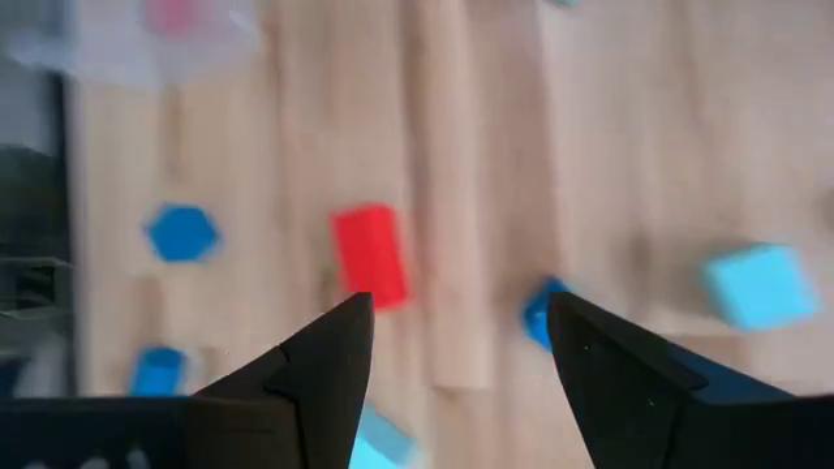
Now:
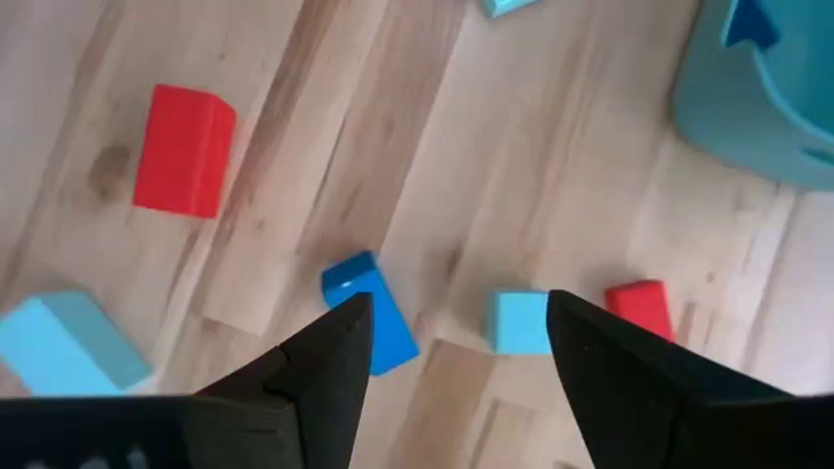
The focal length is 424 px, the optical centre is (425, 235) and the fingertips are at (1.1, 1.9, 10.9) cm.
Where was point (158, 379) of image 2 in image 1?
[425, 452]
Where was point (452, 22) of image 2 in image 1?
[533, 29]
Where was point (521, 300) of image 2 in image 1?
[744, 264]
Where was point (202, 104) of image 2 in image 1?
[365, 215]
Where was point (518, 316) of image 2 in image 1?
[748, 282]
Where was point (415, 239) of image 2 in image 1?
[592, 243]
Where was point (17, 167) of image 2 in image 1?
[271, 313]
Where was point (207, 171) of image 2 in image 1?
[391, 267]
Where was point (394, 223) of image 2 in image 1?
[563, 238]
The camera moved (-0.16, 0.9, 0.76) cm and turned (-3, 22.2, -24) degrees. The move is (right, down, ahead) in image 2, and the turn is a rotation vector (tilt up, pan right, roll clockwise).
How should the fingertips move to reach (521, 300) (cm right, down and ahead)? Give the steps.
In image 1: (744, 264)
Lens distortion: small, but the shift is too small to rely on once the turn is undone
Estimated depth: about 21.1 cm
Right of the camera = (x - centre x) * depth / focal length = (521 - 425) * 21.1 / 424 = 4.8 cm
Down from the camera = (y - centre y) * depth / focal length = (300 - 235) * 21.1 / 424 = 3.2 cm
Offset = (right, down, depth) - fingertips = (4.8, 3.2, 21.1) - (1.1, 1.9, 10.9) = (3.7, 1.3, 10.2) cm
Between the fingers? no
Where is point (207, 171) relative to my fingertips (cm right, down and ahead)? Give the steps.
In image 1: (391, 267)
Lens distortion: small, but the shift is too small to rely on once the turn is undone
Estimated depth: about 21.1 cm
Right of the camera = (x - centre x) * depth / focal length = (207 - 425) * 21.1 / 424 = -10.8 cm
Down from the camera = (y - centre y) * depth / focal length = (171 - 235) * 21.1 / 424 = -3.2 cm
Offset = (right, down, depth) - fingertips = (-10.8, -3.2, 21.1) - (1.1, 1.9, 10.9) = (-11.9, -5.1, 10.2) cm
Between the fingers? no
